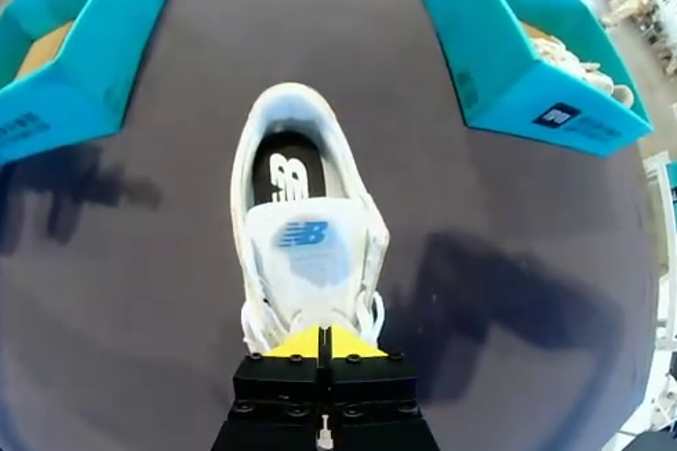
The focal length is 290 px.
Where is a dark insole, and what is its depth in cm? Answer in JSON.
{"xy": [287, 166], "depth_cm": 22.9}
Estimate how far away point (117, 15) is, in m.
0.20
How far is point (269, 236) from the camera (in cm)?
14.9
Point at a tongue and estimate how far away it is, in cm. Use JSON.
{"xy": [309, 242], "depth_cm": 15.0}
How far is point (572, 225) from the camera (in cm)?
31.3
